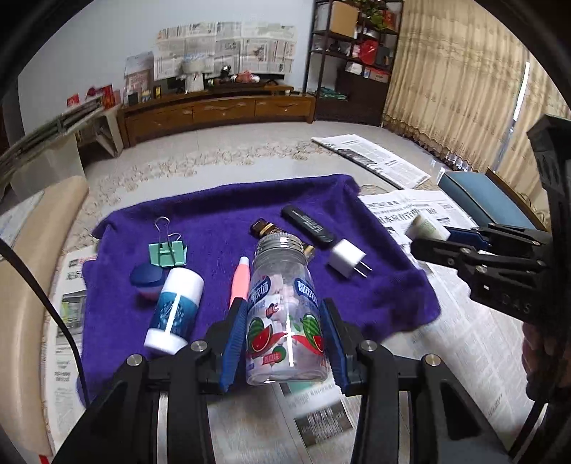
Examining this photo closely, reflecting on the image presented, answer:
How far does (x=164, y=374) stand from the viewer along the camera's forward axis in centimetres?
5.8

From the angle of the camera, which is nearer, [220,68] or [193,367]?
[193,367]

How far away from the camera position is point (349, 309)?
0.199m

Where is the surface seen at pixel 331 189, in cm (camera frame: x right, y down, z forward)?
(6.6, -6.2, 31.2)

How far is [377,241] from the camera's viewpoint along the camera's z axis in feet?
0.822

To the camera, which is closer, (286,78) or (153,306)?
(153,306)

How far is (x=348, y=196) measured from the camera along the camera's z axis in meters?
0.296

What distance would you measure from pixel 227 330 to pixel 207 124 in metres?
2.051

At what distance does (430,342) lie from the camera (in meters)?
0.179

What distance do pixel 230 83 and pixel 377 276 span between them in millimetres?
1967

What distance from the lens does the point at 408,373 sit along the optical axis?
0.193 ft

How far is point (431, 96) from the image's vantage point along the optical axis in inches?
67.01

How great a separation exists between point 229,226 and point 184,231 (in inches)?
2.28

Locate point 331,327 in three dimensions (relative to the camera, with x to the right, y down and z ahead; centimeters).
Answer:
(1.9, 3.9, 8.5)

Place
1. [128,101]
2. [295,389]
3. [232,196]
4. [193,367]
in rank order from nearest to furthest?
[193,367] → [295,389] → [232,196] → [128,101]

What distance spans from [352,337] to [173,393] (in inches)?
2.70

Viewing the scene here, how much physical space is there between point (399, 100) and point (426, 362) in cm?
293.1

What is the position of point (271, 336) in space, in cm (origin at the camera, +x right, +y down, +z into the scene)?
(-0.6, 4.3, 8.3)

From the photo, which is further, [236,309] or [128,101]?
[128,101]

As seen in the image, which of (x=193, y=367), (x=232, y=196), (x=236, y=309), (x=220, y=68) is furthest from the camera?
(x=220, y=68)

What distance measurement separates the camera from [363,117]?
7.672 ft

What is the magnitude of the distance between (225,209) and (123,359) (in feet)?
0.714

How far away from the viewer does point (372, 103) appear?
2.228 m
